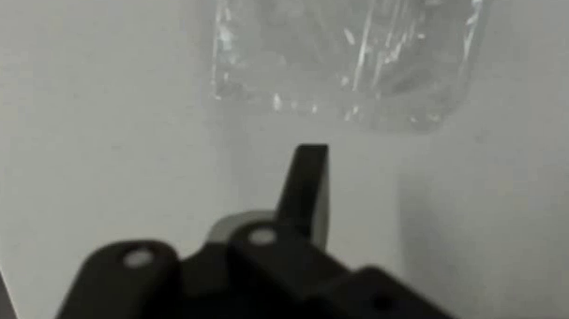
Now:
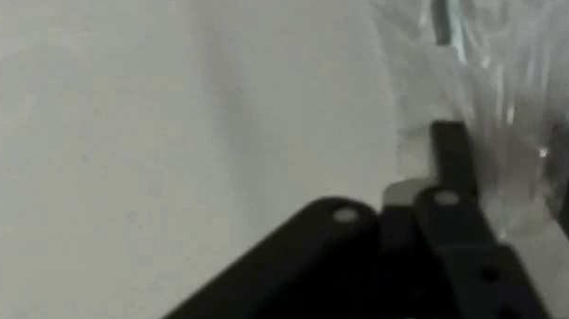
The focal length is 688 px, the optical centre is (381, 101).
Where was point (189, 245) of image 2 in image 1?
[167, 174]
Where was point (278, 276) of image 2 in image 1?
on the gripper
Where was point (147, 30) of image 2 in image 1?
out of view
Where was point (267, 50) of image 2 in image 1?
[244, 7]
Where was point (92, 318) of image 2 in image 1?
[76, 236]
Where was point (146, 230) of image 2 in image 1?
[129, 160]
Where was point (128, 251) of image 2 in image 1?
[112, 178]
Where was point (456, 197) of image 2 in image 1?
on the gripper
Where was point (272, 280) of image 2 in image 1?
on the gripper
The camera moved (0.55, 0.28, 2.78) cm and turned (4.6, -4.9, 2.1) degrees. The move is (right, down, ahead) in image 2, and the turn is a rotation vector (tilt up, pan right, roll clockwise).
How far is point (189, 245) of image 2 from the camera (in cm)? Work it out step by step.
In image 1: (167, 174)
Lens distortion: small
With the camera's turn undone = (167, 174) rotated by (-4.6, 4.9, -2.1) degrees = (232, 235)
Disparity in x = 232 − 189 = 43 px
Pixels from centre = 232 − 381 = -149 px
Depth = (focal length × move right − pixels from centre × move ahead) ÷ disparity = (688 × 0.55 − (-149) × 2.78) ÷ 43 = (378.4 − (-414.22)) ÷ 43 = 792.62 ÷ 43 = 18.4 cm
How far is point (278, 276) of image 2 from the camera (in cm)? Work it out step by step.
In image 1: it moves with the camera, so can't triangulate
Depth ≈ 10.3 cm
